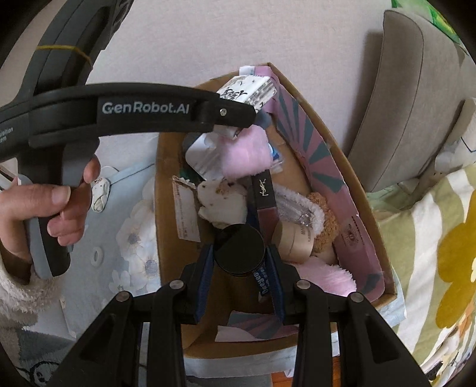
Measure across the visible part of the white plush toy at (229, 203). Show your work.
Real span ≈ 4.8 cm
Edges: (201, 205), (247, 202)
Apparent span = √((247 − 201)² + (205 − 202)²) = 46 px
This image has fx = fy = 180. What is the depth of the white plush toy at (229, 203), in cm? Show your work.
Depth = focal length × real span / apparent span = 180 × 4.8 / 46 = 18.8 cm
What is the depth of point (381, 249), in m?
0.10
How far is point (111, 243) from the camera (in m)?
0.28
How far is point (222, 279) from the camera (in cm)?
19.3
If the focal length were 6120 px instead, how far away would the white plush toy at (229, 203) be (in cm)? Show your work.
Depth = focal length × real span / apparent span = 6120 × 4.8 / 46 = 638.6 cm
